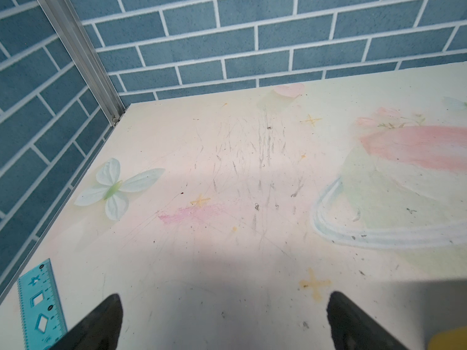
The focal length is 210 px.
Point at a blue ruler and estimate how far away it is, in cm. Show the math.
Location: (42, 303)
Endpoints: (20, 311), (60, 301)
Apparent span = √((60 − 20)² + (311 − 301)²) = 41 px
True span ≈ 3.7 cm
Distance = focal length × true span / apparent span = 210 × 3.7 / 41 = 19.0 cm
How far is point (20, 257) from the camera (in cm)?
28.6
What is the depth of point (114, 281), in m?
0.19
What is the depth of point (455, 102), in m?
0.28
